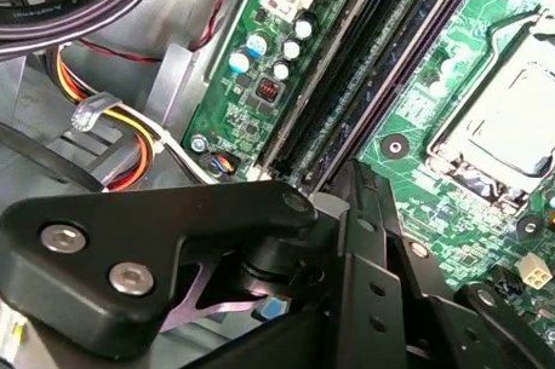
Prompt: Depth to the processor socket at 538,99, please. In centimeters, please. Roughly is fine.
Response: 19 cm.

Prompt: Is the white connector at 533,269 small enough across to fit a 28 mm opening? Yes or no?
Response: Yes.

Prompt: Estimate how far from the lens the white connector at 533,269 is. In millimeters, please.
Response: 222 mm.

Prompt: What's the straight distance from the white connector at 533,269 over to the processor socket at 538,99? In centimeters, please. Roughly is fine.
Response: 8 cm.

